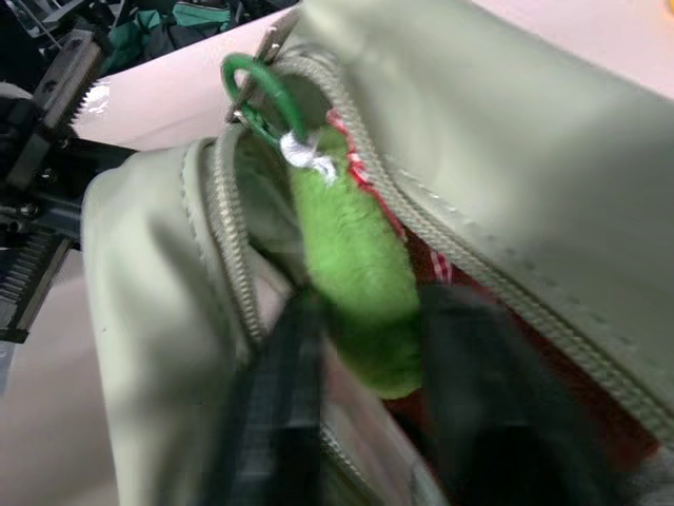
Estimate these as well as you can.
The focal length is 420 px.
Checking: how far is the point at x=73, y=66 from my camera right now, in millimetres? It's 144mm away.
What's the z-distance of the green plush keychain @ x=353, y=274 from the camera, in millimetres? It's about 85mm away.
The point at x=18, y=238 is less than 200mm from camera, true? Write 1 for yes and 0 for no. 1
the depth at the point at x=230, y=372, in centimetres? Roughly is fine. It's 8cm away.
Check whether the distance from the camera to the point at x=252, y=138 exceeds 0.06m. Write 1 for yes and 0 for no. 1
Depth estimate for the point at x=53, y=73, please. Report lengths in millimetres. 144mm, roughly.
